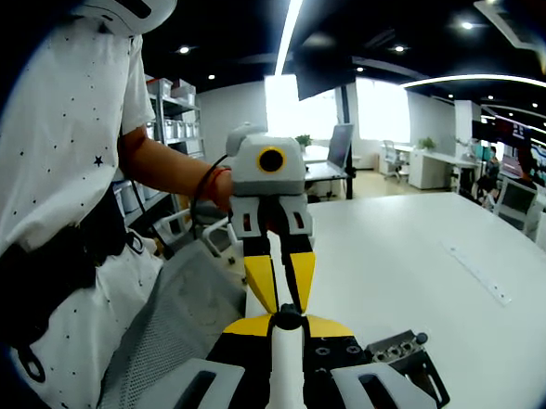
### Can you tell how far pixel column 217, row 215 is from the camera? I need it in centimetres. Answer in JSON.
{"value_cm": 140.9}

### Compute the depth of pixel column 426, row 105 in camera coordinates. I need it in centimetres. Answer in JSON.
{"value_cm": 392.4}

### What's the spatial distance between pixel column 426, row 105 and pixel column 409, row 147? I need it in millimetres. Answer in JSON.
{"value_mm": 1903}

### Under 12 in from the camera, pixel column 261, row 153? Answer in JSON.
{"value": true}

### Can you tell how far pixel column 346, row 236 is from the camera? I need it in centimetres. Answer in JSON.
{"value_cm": 56.8}

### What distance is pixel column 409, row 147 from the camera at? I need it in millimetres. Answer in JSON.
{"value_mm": 3923}

